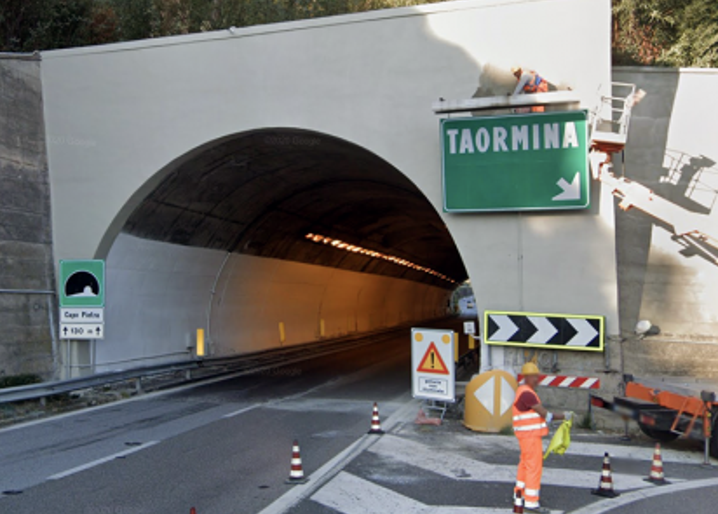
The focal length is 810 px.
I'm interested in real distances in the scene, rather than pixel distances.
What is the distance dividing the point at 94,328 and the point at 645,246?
37.0ft

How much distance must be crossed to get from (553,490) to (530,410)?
2.26 metres

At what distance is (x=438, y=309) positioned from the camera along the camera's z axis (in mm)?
60123

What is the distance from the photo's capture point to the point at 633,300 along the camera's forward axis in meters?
16.5

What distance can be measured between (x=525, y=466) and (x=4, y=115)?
13501 millimetres

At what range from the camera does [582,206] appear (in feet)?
49.5

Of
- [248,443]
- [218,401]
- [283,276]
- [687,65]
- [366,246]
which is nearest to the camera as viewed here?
[248,443]

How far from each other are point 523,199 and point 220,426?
22.7 ft

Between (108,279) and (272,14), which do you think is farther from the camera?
(272,14)

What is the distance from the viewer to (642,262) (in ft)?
54.1

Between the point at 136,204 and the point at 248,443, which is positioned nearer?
the point at 248,443

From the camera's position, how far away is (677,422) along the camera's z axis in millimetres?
12931

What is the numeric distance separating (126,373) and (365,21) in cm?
924

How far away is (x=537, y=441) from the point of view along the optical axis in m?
8.41

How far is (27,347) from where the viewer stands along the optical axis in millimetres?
16781

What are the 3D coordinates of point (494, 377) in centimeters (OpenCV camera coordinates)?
(224, 202, 1425)

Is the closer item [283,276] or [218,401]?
[218,401]

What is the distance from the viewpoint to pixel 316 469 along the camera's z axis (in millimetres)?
10768

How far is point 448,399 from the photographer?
48.2 ft

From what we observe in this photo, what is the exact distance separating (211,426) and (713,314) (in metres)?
9.65

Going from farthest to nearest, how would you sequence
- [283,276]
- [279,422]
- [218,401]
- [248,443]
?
[283,276]
[218,401]
[279,422]
[248,443]

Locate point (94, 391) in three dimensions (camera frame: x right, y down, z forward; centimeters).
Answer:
(-583, 296, 1741)

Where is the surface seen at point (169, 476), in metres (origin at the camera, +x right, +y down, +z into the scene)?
(-2.38, 2.75, 10.08)
